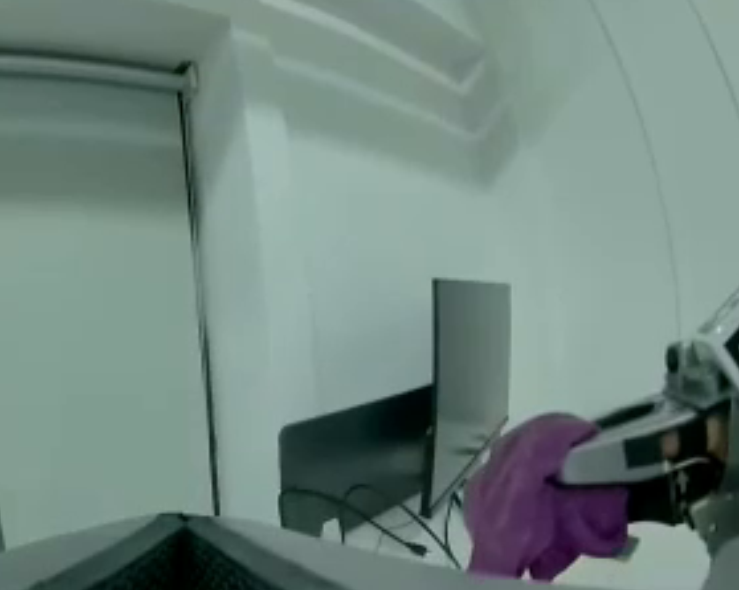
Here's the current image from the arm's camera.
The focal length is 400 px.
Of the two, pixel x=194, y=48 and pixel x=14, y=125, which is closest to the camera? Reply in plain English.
That would be pixel x=14, y=125.

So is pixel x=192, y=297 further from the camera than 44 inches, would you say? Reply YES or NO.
NO

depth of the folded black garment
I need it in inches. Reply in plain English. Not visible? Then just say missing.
missing

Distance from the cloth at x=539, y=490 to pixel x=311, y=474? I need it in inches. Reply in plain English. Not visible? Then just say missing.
That's roughly 18.2 inches.

